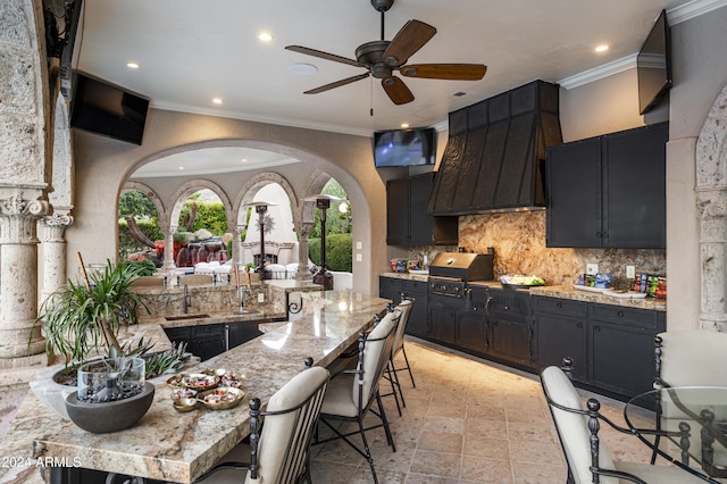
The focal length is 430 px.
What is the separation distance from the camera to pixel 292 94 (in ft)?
17.1

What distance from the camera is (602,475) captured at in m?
1.54

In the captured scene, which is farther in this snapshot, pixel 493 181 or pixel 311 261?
pixel 311 261

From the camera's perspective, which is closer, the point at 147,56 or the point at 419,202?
the point at 147,56

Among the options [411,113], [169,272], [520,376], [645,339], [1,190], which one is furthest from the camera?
[169,272]

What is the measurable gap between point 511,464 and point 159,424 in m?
2.37

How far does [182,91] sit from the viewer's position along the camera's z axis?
16.6ft

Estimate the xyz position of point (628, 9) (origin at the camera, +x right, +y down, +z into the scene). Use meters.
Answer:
(2.06, -1.81, 3.33)

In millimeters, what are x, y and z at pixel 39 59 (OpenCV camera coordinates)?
(-2071, -1164, 2732)

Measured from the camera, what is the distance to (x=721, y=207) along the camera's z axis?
3146 mm

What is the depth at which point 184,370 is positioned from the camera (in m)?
2.21

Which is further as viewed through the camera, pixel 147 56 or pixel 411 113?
pixel 411 113

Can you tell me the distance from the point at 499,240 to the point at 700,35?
3.08 m

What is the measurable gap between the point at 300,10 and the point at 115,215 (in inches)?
139

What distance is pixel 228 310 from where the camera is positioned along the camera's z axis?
16.0ft

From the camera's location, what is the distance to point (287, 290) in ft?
15.8

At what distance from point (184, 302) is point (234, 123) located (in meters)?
2.68

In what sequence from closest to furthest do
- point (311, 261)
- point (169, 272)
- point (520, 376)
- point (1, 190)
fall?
1. point (1, 190)
2. point (520, 376)
3. point (169, 272)
4. point (311, 261)

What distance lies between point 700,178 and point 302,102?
4235 mm

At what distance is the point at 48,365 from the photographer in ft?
11.0

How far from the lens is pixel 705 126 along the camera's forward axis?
3250 mm

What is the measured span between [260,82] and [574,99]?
3.54 metres

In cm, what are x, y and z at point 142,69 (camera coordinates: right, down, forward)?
(-230, -179, 445)
